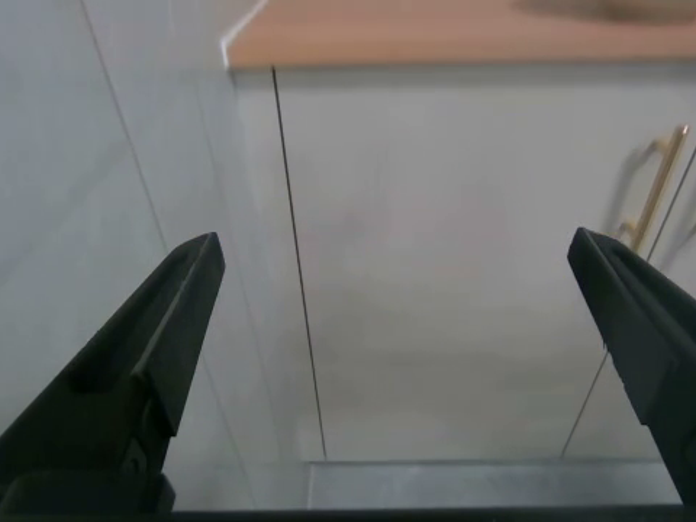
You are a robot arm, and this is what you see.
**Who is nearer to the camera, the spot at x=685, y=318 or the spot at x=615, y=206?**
the spot at x=685, y=318

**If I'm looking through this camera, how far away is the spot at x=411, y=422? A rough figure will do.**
around 72 centimeters

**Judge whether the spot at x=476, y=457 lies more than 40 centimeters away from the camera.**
yes

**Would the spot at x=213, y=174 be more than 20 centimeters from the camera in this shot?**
yes

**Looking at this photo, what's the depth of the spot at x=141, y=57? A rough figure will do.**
around 25 centimeters

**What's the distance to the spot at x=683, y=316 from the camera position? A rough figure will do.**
around 9 centimeters

